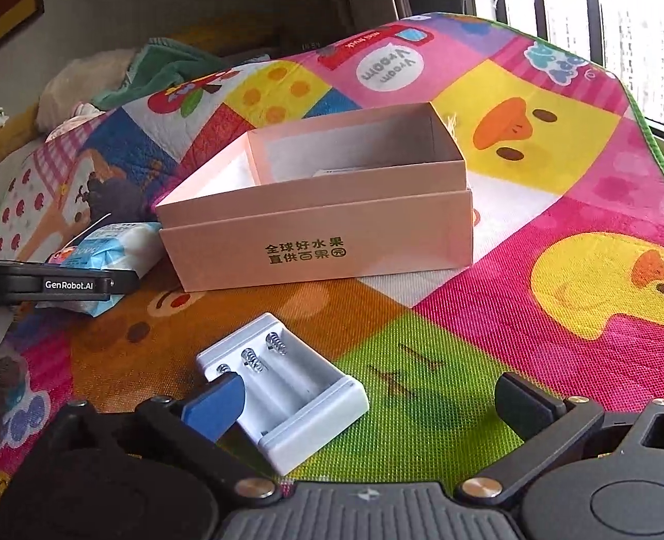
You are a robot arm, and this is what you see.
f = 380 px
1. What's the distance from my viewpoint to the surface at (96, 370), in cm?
Somewhere near 21.2 centimeters.
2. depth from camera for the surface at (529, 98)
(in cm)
Around 39.9 centimeters.
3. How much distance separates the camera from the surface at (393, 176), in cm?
Looks like 20.2 centimeters.
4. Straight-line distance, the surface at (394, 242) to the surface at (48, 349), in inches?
About 11.0 inches apart.
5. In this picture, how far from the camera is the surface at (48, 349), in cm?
Around 24.6 centimeters.
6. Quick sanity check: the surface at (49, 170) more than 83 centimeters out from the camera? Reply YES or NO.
NO
